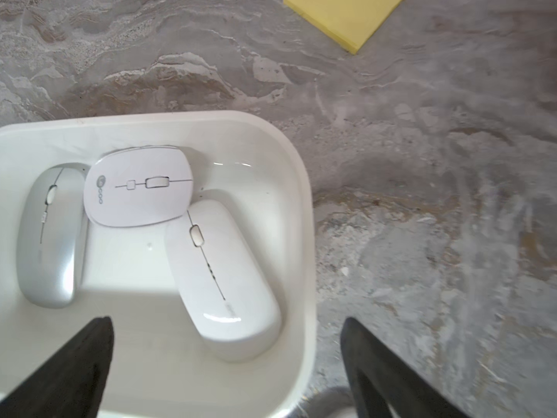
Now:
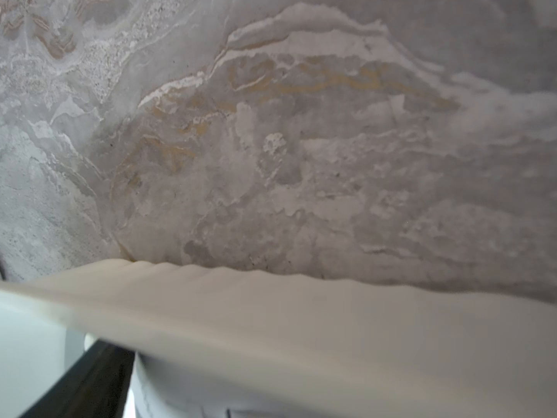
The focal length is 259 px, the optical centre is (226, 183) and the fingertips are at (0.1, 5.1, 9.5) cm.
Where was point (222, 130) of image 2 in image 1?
[150, 97]
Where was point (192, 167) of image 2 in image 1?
[131, 112]
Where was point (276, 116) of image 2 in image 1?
[175, 93]
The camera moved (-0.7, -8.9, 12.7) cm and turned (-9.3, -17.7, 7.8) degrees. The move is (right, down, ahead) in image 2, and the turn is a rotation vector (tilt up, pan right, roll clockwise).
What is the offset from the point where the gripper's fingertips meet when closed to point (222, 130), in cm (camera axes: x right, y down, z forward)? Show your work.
Same point in image 1: (150, 97)
Lens distortion: small, but non-square pixels can throw off triangulation
Estimated depth: about 11.7 cm
Right of the camera: about -0.2 cm
Down from the camera: about -2.2 cm
Offset = (right, down, depth) - fingertips = (-0.2, -2.2, 11.7) - (0.1, 5.1, 9.5) = (-0.3, -7.3, 2.2) cm
If I closed now, would that point be between the fingertips? no
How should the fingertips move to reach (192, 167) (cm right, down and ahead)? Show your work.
Same point in image 1: (131, 112)
Lens distortion: small, but non-square pixels can throw off triangulation
Estimated depth: about 12.6 cm
Right of the camera = (x - centre x) * depth / focal length = (192 - 226) * 12.6 / 259 = -1.7 cm
Down from the camera = (y - centre y) * depth / focal length = (167 - 183) * 12.6 / 259 = -0.8 cm
Offset = (right, down, depth) - fingertips = (-1.7, -0.8, 12.6) - (0.1, 5.1, 9.5) = (-1.8, -5.9, 3.1) cm
If I closed now, would that point be between the fingertips? no
